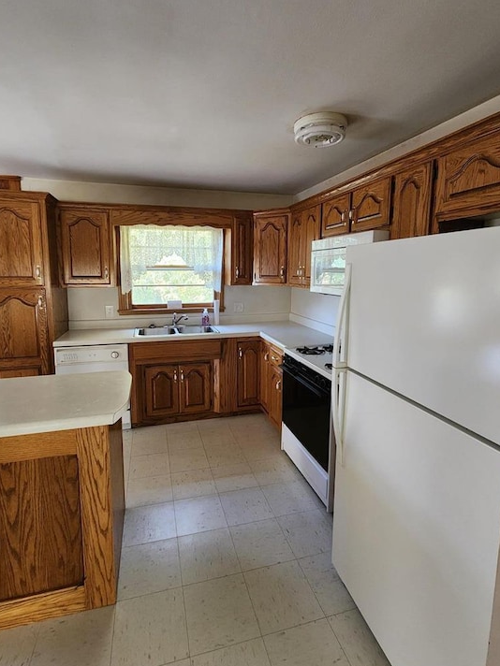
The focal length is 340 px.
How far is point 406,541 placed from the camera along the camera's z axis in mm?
1281

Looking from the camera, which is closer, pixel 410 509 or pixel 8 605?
pixel 410 509

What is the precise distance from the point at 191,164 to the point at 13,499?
2472mm

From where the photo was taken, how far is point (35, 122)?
1.89 meters

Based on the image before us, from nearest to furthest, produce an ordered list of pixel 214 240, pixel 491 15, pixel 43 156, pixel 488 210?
pixel 491 15, pixel 488 210, pixel 43 156, pixel 214 240

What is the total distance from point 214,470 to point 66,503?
132cm

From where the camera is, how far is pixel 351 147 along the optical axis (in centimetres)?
231

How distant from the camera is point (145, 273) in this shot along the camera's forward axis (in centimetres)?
358

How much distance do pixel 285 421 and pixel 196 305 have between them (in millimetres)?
1655

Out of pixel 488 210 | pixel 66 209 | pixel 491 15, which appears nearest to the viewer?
pixel 491 15

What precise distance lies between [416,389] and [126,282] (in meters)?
3.05

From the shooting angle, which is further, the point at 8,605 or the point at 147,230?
the point at 147,230

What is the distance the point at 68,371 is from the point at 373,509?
2622mm

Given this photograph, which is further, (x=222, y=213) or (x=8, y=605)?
(x=222, y=213)

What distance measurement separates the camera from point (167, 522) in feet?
7.18

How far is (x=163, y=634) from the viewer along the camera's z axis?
1.56 meters

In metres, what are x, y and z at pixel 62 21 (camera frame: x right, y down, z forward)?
(-0.65, -1.09, 1.08)

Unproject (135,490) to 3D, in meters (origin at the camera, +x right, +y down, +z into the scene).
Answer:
(-0.82, 1.11, 2.49)

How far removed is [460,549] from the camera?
3.51 feet

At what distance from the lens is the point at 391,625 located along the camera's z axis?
1.39 meters

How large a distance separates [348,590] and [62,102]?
110 inches

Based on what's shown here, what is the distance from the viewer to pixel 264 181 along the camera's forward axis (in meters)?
3.25

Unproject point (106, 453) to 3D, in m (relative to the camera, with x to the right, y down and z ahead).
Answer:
(-0.64, 0.52, 1.53)
